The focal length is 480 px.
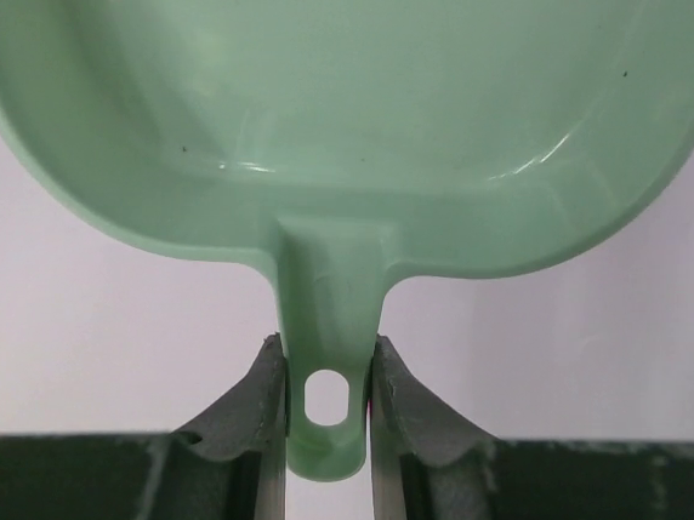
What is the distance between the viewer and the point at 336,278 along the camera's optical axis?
4.50 inches

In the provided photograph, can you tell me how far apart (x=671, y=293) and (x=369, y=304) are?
1.125 ft

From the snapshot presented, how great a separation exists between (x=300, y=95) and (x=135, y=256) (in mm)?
230

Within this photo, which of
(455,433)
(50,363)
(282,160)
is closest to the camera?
(455,433)

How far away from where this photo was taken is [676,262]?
36.0 centimetres

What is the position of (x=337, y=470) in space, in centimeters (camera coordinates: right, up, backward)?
(-0.2, -5.8, -12.7)

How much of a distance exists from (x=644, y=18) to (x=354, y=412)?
113 mm

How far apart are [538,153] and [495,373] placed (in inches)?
9.87

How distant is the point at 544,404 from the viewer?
338mm

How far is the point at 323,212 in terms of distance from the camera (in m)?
0.115

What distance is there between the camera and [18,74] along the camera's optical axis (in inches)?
3.82

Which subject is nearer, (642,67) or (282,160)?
(642,67)

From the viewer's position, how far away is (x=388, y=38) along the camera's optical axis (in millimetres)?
108

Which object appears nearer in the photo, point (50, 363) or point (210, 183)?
point (210, 183)

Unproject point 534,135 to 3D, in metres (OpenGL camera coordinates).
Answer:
(0.046, 0.030, -0.116)

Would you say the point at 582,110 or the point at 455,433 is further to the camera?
the point at 582,110

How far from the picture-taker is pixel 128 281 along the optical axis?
11.98 inches

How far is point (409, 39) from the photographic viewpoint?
108 millimetres

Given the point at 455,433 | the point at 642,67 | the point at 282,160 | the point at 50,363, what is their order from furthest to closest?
the point at 50,363
the point at 282,160
the point at 642,67
the point at 455,433

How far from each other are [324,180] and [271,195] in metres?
0.014

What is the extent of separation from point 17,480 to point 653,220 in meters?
0.417

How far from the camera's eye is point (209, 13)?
0.106 metres

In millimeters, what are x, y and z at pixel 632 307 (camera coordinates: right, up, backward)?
(214, -36, -352)
